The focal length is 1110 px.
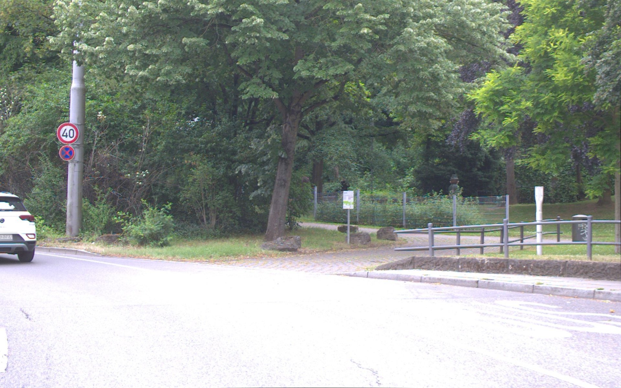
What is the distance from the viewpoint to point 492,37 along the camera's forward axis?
2888 cm

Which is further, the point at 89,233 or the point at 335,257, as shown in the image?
the point at 89,233

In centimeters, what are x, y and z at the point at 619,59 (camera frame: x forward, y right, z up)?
(1721, 482, 201)

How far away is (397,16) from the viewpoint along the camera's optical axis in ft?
91.5

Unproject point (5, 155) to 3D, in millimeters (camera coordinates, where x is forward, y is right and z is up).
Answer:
(34707, -9487, 1069)

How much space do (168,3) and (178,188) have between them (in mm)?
9154

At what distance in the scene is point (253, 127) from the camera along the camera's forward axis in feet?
122

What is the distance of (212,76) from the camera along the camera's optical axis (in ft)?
104

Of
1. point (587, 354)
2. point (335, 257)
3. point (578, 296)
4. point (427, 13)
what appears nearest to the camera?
point (587, 354)

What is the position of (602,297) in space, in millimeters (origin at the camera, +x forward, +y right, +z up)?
(15374, 4079, -1476)

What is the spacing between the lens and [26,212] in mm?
23334

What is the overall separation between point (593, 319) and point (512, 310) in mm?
1386

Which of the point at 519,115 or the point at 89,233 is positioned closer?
the point at 519,115

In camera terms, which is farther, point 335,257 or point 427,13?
point 427,13

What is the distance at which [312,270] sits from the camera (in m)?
22.0

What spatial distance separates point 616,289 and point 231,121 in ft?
72.3

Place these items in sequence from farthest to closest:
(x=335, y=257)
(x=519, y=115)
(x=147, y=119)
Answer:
(x=147, y=119) → (x=335, y=257) → (x=519, y=115)

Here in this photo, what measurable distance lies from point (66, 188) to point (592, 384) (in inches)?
1016

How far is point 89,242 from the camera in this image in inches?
1176

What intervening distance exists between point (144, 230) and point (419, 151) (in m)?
35.7

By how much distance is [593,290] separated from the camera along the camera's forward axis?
15811 mm

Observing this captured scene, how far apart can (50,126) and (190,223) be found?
5394 millimetres

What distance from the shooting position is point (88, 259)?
25.1 m
